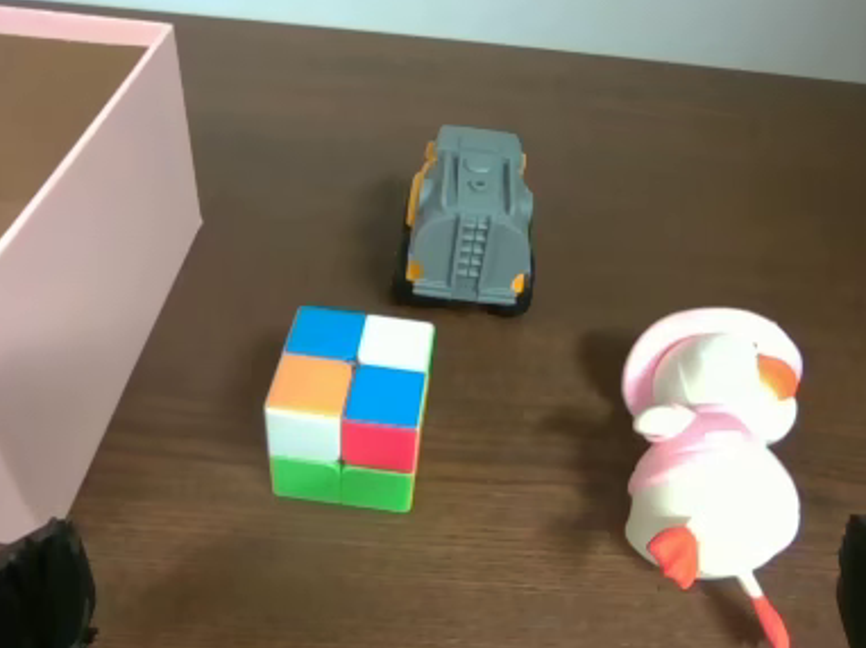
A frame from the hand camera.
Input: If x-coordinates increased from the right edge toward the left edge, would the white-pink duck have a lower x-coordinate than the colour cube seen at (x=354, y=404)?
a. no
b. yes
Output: b
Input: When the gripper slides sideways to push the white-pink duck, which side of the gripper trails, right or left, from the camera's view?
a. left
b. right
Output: a
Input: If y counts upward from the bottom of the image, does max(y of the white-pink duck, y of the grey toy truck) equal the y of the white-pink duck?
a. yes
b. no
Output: b
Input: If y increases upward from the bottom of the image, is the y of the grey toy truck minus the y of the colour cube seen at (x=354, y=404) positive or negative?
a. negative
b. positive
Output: b
